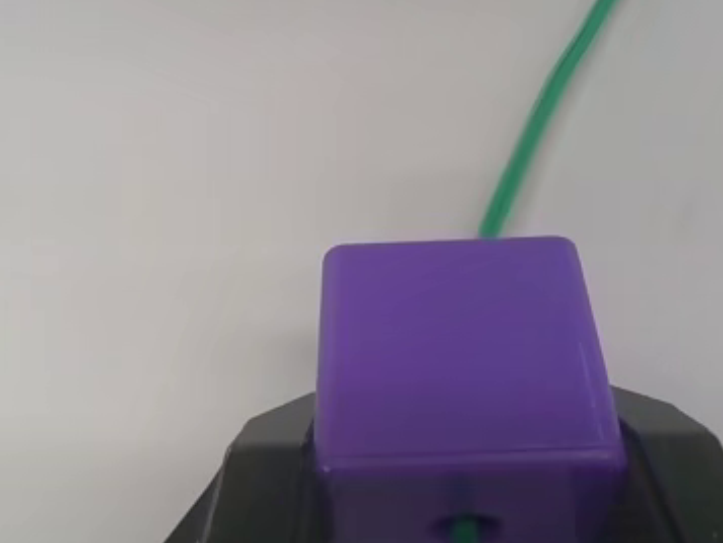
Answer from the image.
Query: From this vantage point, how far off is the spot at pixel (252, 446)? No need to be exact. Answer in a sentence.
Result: From where the picture was taken, the spot at pixel (252, 446) is about 3 inches away.
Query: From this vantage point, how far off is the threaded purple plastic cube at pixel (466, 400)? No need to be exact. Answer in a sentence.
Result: From where the picture was taken, the threaded purple plastic cube at pixel (466, 400) is about 3 inches away.
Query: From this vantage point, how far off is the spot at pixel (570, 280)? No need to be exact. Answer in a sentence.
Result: From where the picture was taken, the spot at pixel (570, 280) is about 3 inches away.
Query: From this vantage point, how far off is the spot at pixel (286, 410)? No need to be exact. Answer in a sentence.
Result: From where the picture was taken, the spot at pixel (286, 410) is about 3 inches away.
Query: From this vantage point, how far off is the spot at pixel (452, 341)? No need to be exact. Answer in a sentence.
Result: From where the picture was taken, the spot at pixel (452, 341) is about 3 inches away.
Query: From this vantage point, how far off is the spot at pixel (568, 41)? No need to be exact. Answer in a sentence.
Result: From where the picture was taken, the spot at pixel (568, 41) is about 5 inches away.
